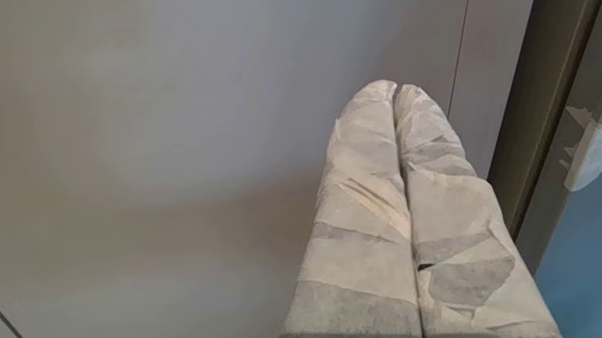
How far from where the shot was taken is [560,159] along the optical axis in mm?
558

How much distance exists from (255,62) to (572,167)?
1.061 ft

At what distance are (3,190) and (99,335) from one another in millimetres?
242

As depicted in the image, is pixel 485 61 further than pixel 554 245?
No

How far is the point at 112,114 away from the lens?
1.394ft

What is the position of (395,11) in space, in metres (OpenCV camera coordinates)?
(0.073, -0.122, 0.435)

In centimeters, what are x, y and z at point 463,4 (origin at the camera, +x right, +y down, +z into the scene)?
(13.1, -13.4, 45.0)

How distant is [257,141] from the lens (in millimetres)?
489

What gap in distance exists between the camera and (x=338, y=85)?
1.546 feet

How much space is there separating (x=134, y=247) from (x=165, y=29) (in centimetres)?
23.3

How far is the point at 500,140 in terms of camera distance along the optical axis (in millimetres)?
650

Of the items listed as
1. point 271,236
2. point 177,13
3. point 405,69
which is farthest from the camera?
point 271,236

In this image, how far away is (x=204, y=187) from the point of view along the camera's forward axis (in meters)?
0.510

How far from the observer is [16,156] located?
428 mm

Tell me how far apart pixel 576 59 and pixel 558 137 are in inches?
3.28

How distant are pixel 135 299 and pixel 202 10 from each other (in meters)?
0.336

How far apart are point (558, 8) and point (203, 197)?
359 mm

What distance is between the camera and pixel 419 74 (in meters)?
0.489

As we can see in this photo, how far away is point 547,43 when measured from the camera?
1.705 ft

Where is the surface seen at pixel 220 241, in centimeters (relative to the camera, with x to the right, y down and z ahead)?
(-7.9, 7.0, 57.4)

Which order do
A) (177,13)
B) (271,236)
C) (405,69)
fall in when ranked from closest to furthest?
(177,13) → (405,69) → (271,236)
